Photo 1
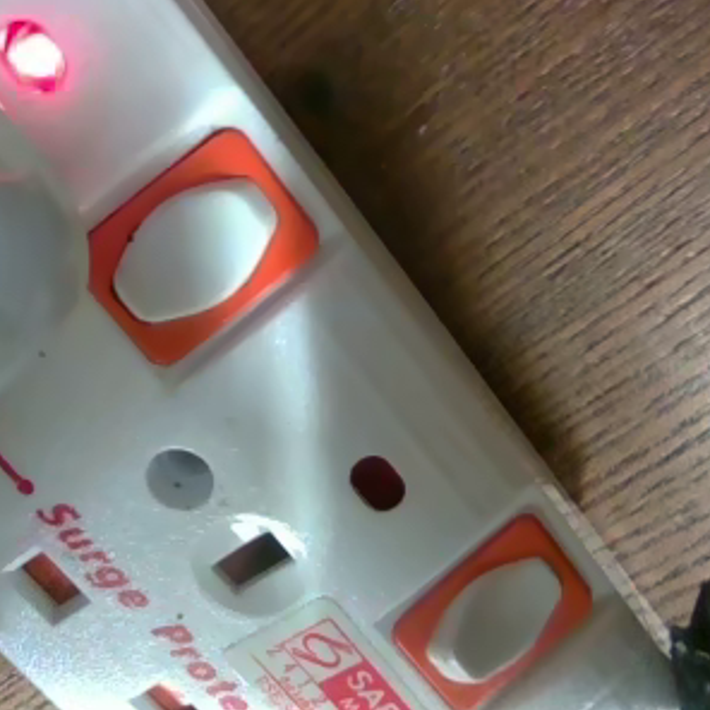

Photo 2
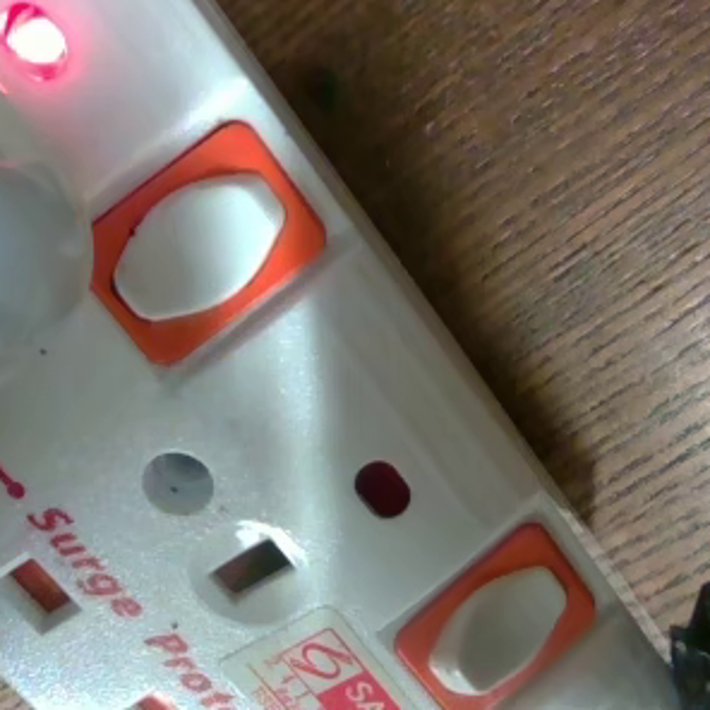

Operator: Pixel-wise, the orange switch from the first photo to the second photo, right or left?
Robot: Right
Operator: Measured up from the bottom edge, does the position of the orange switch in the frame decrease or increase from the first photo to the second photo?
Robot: Decrease
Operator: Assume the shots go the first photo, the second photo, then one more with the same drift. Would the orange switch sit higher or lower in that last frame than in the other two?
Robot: Lower
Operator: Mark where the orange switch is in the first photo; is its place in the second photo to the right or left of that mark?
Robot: Right
